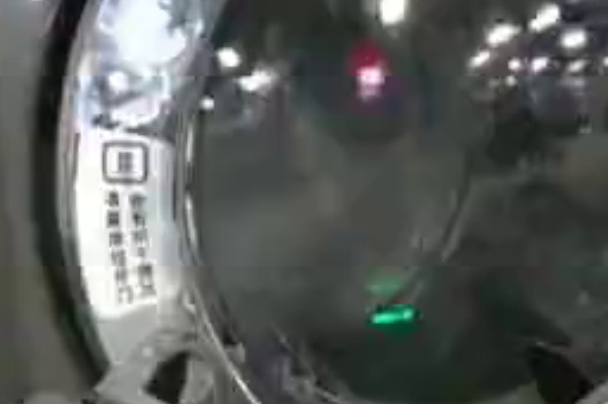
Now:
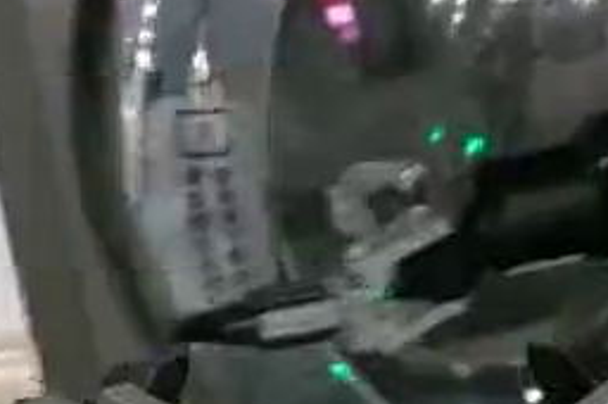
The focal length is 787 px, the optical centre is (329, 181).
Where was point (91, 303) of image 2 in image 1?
[29, 350]
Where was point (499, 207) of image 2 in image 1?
moved
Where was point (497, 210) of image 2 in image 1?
moved
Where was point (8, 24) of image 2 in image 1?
out of view
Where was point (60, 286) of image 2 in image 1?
out of view
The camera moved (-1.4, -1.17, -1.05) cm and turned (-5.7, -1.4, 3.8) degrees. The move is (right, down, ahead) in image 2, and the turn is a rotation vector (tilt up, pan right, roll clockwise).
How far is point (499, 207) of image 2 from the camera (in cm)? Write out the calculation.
Match in image 1: it moved, so can't triangulate
Depth ≈ 32.4 cm
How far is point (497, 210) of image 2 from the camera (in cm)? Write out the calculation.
Match in image 1: it moved, so can't triangulate
Depth ≈ 32.4 cm
